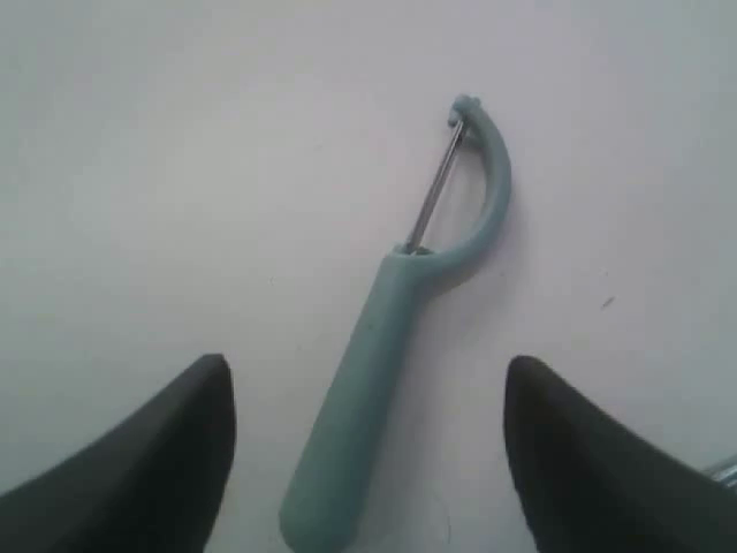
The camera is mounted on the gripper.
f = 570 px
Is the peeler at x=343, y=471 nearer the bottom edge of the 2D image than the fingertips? yes
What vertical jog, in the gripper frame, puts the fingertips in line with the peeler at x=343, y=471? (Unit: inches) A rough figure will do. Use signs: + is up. -2
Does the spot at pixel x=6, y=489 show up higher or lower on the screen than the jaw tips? lower
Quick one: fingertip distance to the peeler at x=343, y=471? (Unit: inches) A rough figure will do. 3
